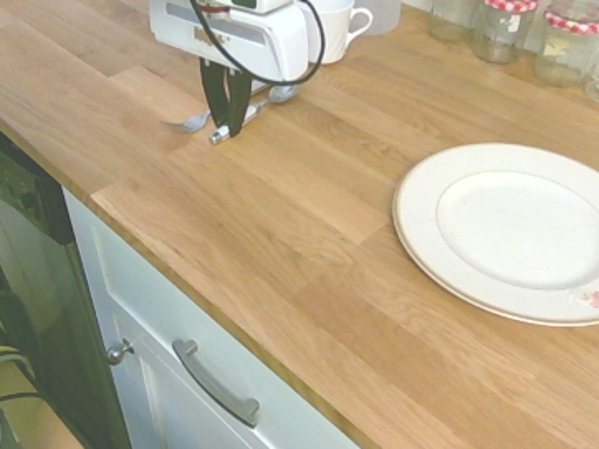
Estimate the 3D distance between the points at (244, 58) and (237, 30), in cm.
2.9
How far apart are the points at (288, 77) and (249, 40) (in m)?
0.056
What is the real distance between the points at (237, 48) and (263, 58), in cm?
3.5
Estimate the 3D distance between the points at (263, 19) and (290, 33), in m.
0.030
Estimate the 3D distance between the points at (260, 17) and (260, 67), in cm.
6.0
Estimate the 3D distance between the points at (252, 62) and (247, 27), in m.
0.036
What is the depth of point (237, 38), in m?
0.666
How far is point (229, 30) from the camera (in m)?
0.671
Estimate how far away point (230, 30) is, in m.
0.669
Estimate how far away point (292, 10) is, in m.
0.634
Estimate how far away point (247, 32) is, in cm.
65.6
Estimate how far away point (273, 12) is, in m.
0.623
